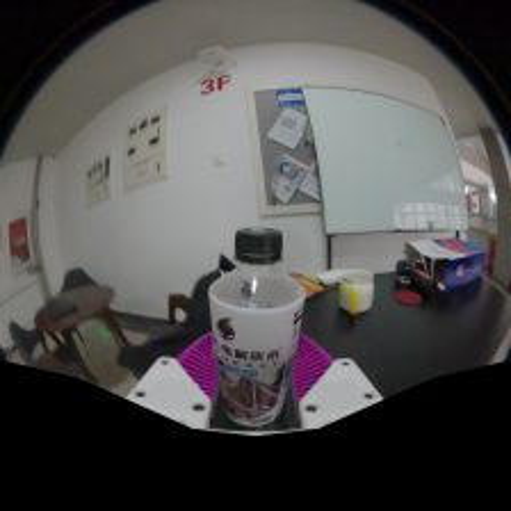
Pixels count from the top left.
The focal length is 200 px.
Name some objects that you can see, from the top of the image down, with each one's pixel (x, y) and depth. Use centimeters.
- gray bulletin board: [263, 106], 116.7 cm
- white paper sheet: [288, 131], 119.5 cm
- whiteboard: [386, 163], 80.7 cm
- white paper sheet: [290, 172], 126.8 cm
- white paper sheet: [309, 185], 127.1 cm
- black plastic object: [252, 245], 10.1 cm
- black plastic object: [420, 281], 43.7 cm
- white jar: [357, 288], 39.4 cm
- red round lid: [407, 297], 42.6 cm
- dark chair: [197, 325], 61.4 cm

